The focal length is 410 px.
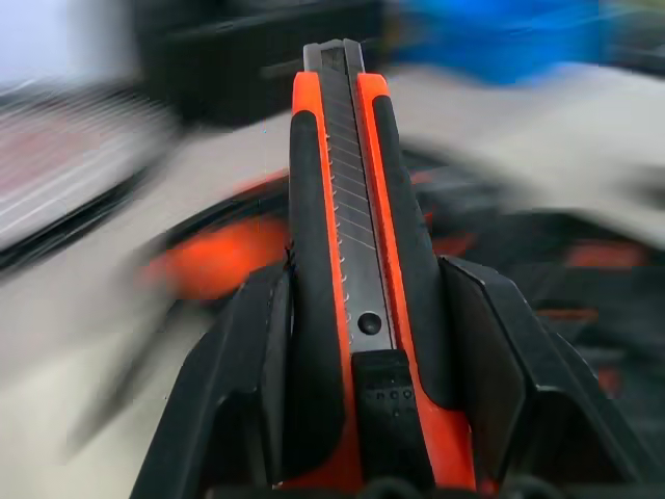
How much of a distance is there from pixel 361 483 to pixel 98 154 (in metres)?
0.30

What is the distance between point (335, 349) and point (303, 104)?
83mm

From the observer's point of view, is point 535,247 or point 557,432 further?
point 535,247

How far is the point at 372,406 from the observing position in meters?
0.07

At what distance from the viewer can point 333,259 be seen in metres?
0.09

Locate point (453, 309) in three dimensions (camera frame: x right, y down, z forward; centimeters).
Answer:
(2.5, 1.2, 8.5)

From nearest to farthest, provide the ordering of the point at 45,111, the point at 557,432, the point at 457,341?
the point at 557,432 < the point at 457,341 < the point at 45,111

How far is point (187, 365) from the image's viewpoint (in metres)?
0.06

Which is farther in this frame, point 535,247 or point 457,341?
point 535,247

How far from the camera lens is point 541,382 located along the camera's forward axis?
0.06m

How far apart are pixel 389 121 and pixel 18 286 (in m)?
0.21

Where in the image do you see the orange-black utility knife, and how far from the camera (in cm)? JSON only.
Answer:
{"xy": [347, 207], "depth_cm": 10.5}

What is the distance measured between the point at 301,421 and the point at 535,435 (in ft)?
0.12

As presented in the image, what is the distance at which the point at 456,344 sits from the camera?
8.2cm

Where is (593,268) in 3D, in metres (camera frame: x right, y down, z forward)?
(0.152, 0.011, 0.235)

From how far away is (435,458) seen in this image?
70mm

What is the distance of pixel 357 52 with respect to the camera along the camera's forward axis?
148 millimetres

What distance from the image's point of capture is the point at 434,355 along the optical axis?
0.08m
